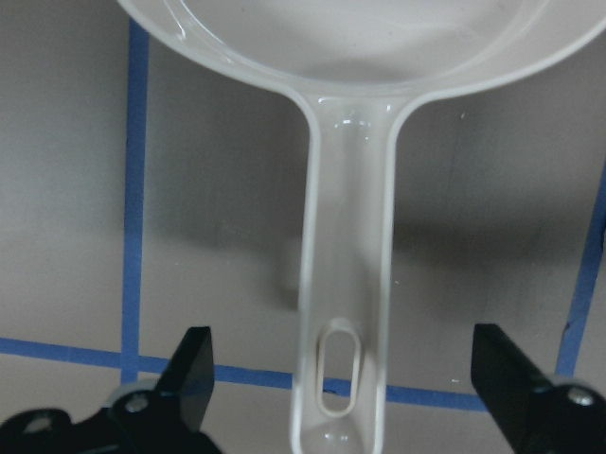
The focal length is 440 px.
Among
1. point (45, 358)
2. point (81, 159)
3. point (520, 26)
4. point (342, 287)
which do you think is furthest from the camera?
point (45, 358)

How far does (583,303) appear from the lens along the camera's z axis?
9.05 inches

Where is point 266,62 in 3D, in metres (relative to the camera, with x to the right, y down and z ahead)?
(-0.021, -0.077, 0.210)

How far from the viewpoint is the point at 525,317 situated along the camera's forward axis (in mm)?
232

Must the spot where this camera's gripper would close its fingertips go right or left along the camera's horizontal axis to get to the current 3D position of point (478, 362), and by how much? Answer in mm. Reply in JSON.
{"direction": "right", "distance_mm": 41}

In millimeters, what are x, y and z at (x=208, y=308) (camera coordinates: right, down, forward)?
(-55, 45, 237)

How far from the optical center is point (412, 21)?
8.03 inches

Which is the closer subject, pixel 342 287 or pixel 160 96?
pixel 342 287

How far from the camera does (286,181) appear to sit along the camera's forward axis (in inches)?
8.78

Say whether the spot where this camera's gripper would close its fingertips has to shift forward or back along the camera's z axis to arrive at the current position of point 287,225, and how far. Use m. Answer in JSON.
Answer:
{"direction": "forward", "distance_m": 0.068}

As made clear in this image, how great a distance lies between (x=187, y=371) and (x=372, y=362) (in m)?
0.067

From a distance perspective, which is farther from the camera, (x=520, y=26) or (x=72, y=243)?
(x=72, y=243)

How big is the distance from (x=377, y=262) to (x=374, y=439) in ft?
0.194

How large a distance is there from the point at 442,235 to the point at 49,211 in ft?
0.668

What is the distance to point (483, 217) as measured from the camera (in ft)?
0.733

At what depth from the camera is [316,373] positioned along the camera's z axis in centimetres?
15.1

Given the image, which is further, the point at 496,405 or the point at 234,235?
the point at 234,235

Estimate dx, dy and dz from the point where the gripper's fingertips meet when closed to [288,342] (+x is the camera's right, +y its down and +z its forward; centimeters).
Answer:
(-2.4, 2.5, 8.0)

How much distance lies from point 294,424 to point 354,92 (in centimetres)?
14.4

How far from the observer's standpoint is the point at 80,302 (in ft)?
0.784

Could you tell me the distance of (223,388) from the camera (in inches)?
9.66

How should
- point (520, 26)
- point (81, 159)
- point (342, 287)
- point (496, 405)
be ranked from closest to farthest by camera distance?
point (496, 405) < point (342, 287) < point (520, 26) < point (81, 159)

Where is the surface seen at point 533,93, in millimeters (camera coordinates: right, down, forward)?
(107, -64, 212)

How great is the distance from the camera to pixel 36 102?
220 millimetres

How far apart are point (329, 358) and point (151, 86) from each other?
168mm

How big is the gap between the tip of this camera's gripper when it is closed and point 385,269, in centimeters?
2.8

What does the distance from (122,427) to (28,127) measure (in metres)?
0.191
